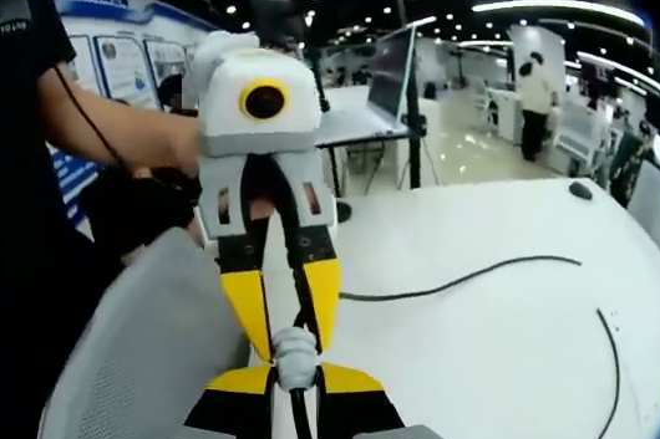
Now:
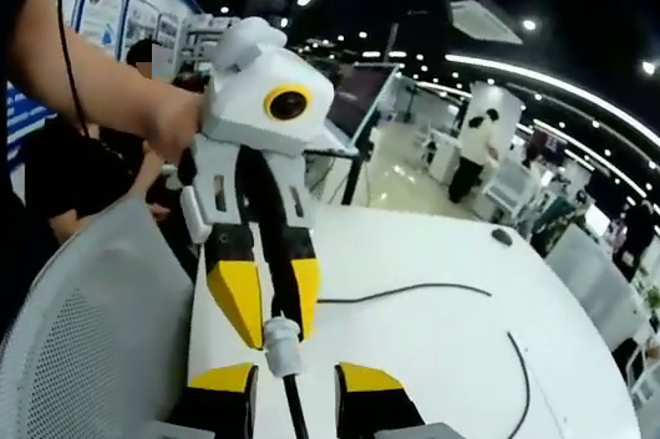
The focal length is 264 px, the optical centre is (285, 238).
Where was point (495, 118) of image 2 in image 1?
[541, 61]
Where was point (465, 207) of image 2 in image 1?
[541, 164]
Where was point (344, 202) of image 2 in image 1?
[413, 185]
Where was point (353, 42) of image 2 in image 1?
[380, 21]
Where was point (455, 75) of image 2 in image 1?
[489, 25]
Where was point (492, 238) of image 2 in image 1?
[570, 194]
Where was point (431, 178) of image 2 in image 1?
[502, 140]
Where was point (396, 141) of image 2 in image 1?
[458, 109]
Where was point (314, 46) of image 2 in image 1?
[347, 35]
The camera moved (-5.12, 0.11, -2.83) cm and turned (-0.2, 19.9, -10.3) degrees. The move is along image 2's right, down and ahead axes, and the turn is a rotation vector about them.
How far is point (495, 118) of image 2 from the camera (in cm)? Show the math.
In image 1: (541, 61)
Lens distortion: too large to triangulate
Depth ≈ 237.5 cm
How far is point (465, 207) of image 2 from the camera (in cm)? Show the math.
In image 1: (541, 164)
Lens distortion: too large to triangulate
Depth ≈ 316.0 cm
